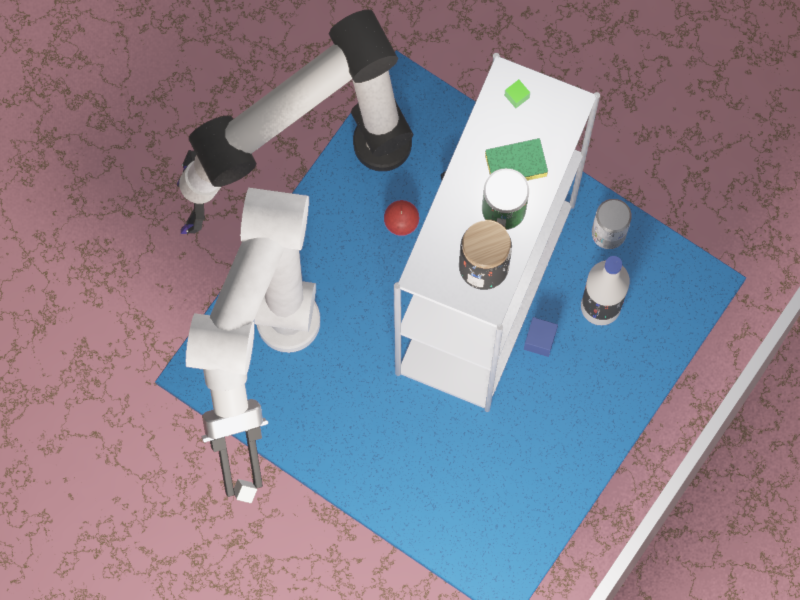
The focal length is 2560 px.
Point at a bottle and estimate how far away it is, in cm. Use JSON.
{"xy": [605, 291], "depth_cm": 463.0}
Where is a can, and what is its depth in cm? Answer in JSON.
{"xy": [611, 223], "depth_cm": 475.3}
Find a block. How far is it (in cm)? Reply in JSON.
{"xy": [517, 93], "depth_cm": 422.9}
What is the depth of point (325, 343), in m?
4.82
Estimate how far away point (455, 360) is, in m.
4.80
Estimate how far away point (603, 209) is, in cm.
475.9
